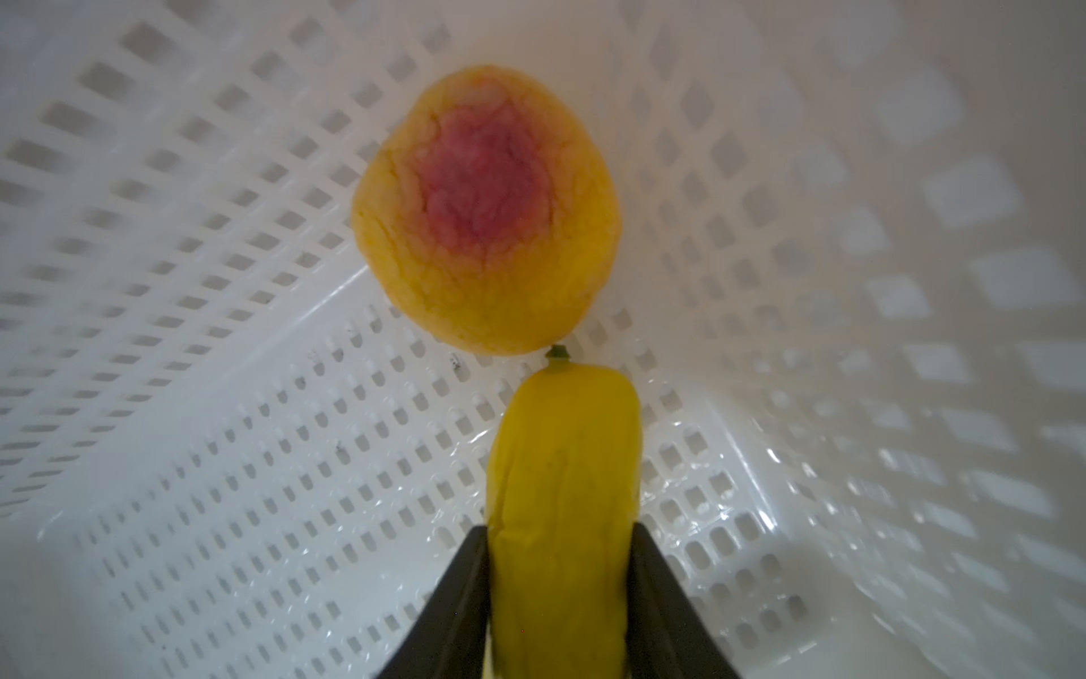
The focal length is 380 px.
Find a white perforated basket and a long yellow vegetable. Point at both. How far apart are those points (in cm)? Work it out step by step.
White perforated basket: at (209, 279), depth ≈ 11.2 cm
Long yellow vegetable: at (563, 475), depth ≈ 7.9 cm
Offset in the image plane ≈ 11.3 cm
Depth offset = 11.2 - 7.9 = 3.3 cm
Total distance = sqrt(offset in the image plane^2 + depth offset^2) = sqrt(11.3^2 + 3.3^2) = 11.8 cm
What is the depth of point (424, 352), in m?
0.14
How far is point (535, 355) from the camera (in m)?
0.13
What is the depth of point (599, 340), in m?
0.13
